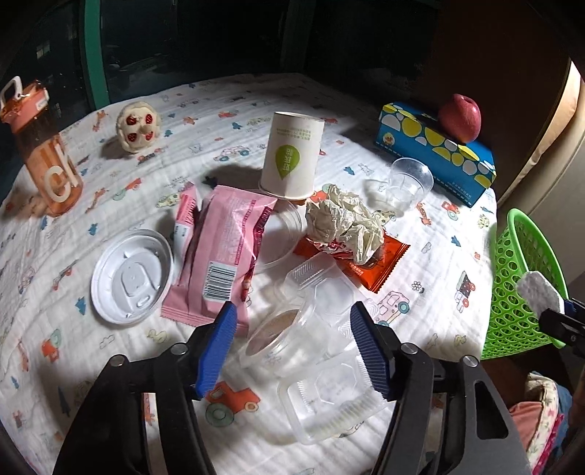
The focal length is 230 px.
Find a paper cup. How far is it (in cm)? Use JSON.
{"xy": [293, 147], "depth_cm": 19.9}
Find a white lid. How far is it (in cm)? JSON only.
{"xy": [131, 279], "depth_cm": 17.2}
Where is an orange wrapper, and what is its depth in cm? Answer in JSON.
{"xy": [372, 274], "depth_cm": 18.9}
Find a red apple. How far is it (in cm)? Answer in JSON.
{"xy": [460, 117], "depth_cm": 22.9}
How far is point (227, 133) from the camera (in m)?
0.335
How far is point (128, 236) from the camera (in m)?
0.191
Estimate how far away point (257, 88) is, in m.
0.488
